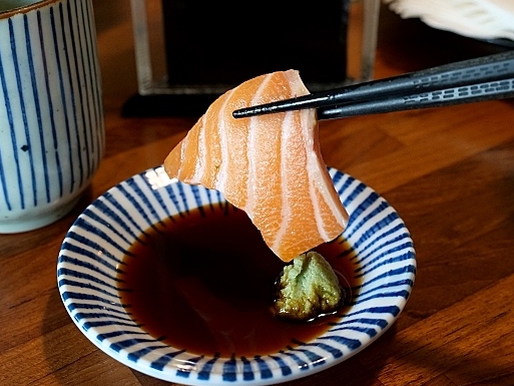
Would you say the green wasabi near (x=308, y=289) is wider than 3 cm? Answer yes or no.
no
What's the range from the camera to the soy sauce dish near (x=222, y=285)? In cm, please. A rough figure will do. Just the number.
32
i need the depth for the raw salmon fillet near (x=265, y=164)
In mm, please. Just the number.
286
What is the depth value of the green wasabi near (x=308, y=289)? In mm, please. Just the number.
299
